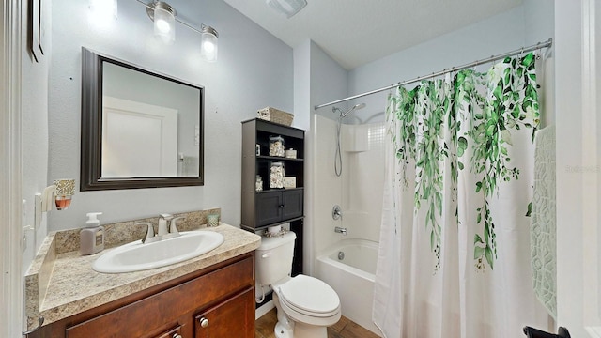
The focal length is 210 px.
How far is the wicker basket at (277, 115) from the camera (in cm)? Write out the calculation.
Endpoints: (257, 110), (293, 120)
Actual size ~ 30.4 cm
Size in the image = sqrt((293 - 257)**2 + (120 - 110)**2) = 37 px
Distance = focal length * actual size / size in the image = 210 * 30.4 / 37 = 172.5 cm
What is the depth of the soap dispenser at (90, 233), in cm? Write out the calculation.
Endpoints: (92, 212), (92, 254)
Actual size ~ 19.6 cm
Size in the image = 254 - 212 = 42 px
Distance = focal length * actual size / size in the image = 210 * 19.6 / 42 = 98.0 cm
